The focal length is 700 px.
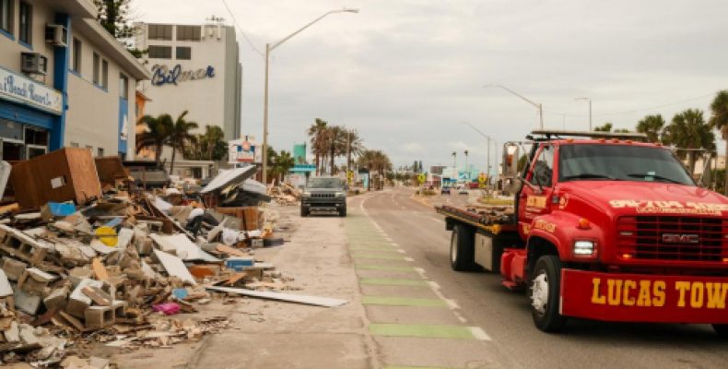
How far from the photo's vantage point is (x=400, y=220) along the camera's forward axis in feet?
109

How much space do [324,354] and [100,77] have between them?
80.7 feet

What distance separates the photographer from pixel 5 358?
621cm

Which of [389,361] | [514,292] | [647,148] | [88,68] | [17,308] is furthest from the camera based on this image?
[88,68]

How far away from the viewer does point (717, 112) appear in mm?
52531

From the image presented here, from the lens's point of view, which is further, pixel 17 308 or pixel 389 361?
pixel 17 308

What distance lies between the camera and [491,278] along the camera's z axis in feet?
42.3

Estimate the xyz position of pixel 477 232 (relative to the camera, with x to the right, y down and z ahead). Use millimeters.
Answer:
(1994, 832, 12188)

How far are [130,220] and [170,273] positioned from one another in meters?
3.62

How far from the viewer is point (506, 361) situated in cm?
675

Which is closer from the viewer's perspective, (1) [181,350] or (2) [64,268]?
(1) [181,350]

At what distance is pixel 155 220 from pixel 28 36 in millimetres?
8494

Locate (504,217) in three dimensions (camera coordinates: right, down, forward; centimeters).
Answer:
(218, 51, 1080)

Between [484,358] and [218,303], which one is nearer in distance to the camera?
[484,358]

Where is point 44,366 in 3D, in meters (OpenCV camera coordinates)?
(-2.82, 1.61, 6.14)

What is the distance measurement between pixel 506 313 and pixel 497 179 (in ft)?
8.69

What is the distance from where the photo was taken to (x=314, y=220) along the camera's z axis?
2994cm

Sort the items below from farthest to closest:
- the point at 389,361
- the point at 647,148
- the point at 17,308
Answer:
the point at 647,148 → the point at 17,308 → the point at 389,361

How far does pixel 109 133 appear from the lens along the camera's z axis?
98.4 feet

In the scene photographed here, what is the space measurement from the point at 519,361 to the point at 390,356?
1.25 metres

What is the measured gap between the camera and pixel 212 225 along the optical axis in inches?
699

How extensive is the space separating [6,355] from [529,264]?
5926 millimetres

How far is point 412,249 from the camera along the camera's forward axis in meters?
18.3
